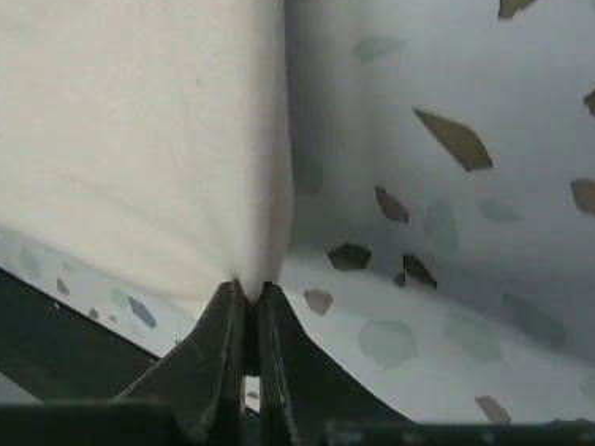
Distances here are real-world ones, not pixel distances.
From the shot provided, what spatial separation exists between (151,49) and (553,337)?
115mm

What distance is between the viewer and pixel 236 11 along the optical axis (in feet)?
0.421

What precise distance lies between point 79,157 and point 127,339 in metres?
0.109

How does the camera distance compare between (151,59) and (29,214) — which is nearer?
(151,59)

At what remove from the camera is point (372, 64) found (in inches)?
4.97

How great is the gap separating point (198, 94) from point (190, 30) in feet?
0.049

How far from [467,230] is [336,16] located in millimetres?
53

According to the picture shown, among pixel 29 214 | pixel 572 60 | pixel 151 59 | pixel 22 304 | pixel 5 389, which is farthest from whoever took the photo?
pixel 5 389

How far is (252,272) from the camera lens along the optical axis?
0.471 feet

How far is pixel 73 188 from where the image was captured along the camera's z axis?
0.664 ft

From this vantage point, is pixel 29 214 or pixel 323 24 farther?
pixel 29 214

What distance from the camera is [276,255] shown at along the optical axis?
14.7cm

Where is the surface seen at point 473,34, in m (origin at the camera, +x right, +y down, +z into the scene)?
(0.031, -0.033, 0.111)

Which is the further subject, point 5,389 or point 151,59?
point 5,389

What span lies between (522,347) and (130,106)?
0.116 m

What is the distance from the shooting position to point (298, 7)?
0.421 feet

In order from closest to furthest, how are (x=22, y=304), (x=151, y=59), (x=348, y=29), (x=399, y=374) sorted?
(x=348, y=29) → (x=151, y=59) → (x=399, y=374) → (x=22, y=304)

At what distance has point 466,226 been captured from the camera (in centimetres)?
13.5

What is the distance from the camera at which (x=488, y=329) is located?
5.82 inches

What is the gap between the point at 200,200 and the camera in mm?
164

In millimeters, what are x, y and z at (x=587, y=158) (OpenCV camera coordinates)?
(51, -11, 112)

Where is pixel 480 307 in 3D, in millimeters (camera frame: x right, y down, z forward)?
(42, 19, 146)

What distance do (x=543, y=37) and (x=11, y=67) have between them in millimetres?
158
